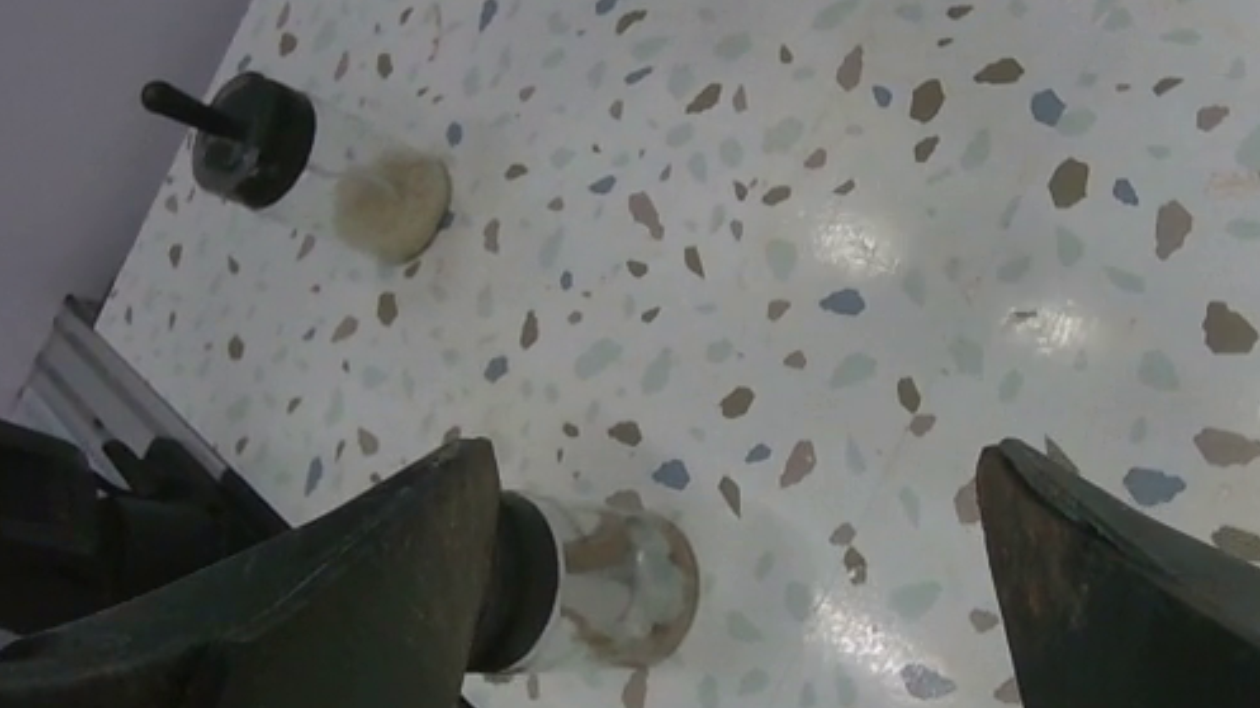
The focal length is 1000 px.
At full length, the shaker near (x=280, y=153) measures close to 5.8 inches.
From the image, the width of the shaker near (x=280, y=153) is estimated at 2.3 inches.
